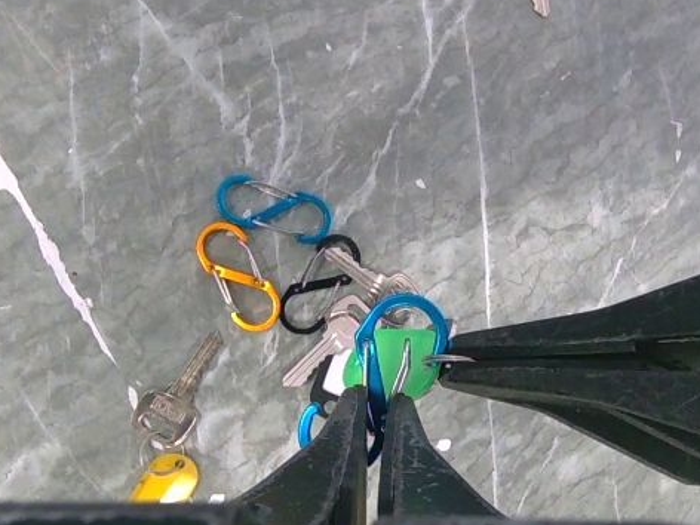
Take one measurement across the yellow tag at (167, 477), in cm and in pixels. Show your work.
Actual size ≈ 2.3 cm
Edges: (143, 477), (197, 477)
Size in pixels = 197 − 143 = 54 px
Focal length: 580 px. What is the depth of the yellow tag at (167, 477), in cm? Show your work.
Depth = focal length × actual size / size in pixels = 580 × 2.3 / 54 = 24.7 cm
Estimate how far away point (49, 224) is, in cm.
23.6
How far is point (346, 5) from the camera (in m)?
0.271
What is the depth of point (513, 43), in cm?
29.9
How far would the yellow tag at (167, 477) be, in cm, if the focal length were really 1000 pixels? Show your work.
Depth = focal length × actual size / size in pixels = 1000 × 2.3 / 54 = 42.6 cm
